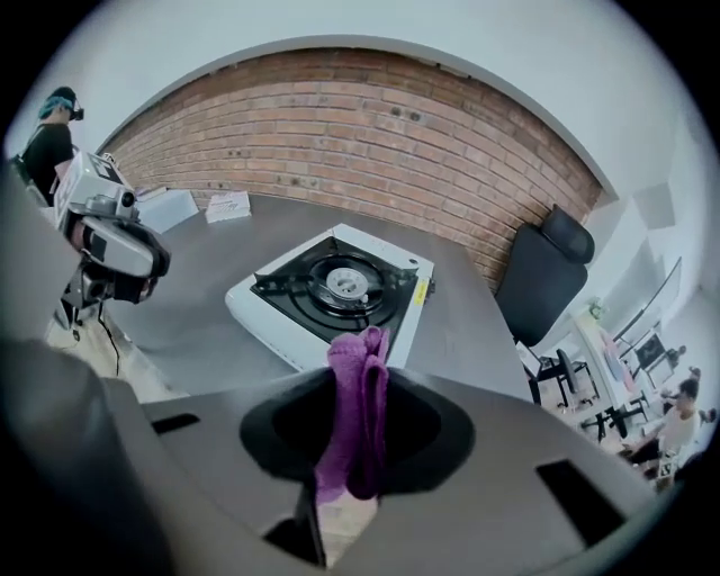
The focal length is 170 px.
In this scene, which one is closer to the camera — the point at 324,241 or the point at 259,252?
the point at 324,241

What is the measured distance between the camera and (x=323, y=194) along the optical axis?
0.73 m

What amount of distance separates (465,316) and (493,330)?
0.09 m

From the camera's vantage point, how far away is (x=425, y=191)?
2.104 feet

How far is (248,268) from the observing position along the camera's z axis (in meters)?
0.37

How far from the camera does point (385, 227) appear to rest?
2.271ft

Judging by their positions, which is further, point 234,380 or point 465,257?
point 465,257

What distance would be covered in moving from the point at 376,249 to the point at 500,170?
27.27 inches

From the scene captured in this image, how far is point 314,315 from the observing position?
0.22 m

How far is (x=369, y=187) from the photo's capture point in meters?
0.68

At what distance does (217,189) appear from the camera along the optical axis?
772mm

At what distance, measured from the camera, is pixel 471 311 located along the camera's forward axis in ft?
1.34

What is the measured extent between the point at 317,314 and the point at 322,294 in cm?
3.4

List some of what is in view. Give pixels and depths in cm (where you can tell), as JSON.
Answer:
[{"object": "portable stove", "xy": [338, 288], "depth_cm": 26.7}, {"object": "purple cloth", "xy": [361, 372], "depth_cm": 9.3}, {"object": "brick wall", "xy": [372, 124]}]

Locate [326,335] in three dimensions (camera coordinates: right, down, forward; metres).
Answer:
(-0.039, 0.062, 0.202)

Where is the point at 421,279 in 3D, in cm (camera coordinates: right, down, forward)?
(12.6, -1.2, 32.5)

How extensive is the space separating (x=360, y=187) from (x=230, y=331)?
2.332ft

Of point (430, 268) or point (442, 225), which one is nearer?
point (430, 268)
